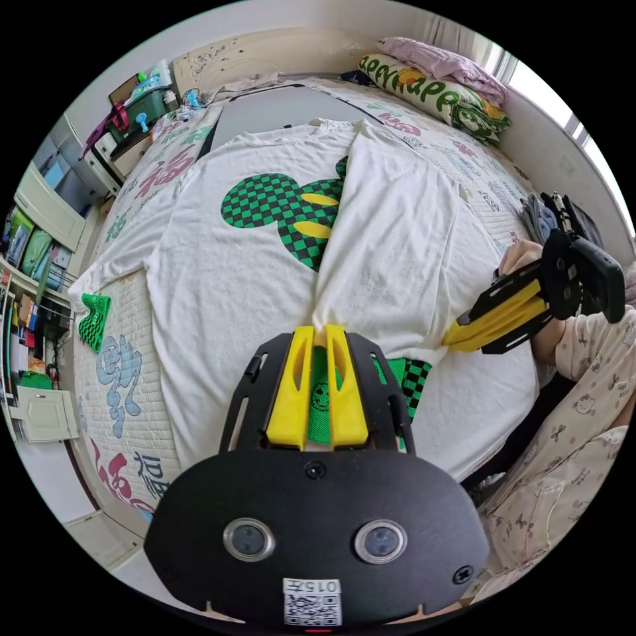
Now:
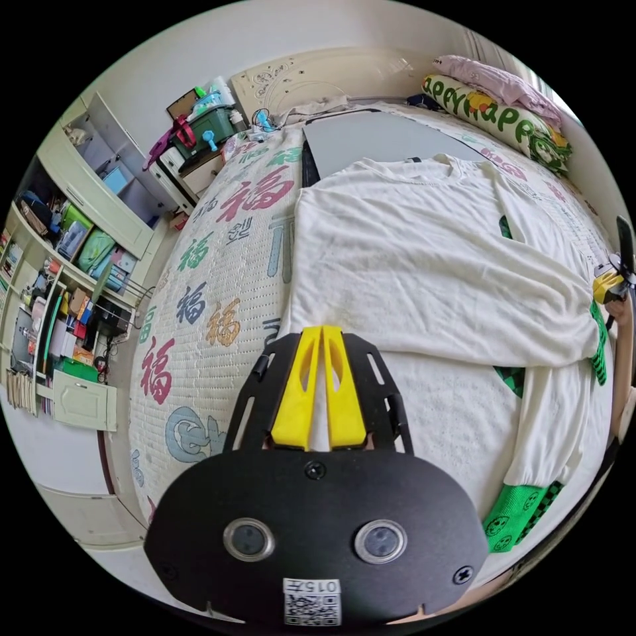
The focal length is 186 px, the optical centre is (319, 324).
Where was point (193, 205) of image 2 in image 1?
[120, 186]
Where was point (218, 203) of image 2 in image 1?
[138, 183]
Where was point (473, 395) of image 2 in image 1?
[270, 273]
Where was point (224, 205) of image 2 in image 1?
[142, 183]
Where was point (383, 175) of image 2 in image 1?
[251, 143]
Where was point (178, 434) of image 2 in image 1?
[103, 362]
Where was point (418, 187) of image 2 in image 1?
[275, 148]
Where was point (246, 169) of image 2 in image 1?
[165, 149]
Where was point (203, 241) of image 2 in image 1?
[123, 216]
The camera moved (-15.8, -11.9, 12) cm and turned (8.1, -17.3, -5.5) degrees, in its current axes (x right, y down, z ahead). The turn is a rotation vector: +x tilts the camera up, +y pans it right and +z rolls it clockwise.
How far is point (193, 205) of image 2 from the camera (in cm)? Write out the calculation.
In image 1: (120, 186)
Lens distortion: too large to triangulate
Depth ≈ 160.5 cm
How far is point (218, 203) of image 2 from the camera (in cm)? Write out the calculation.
In image 1: (138, 183)
Lens distortion: too large to triangulate
Depth ≈ 54.2 cm
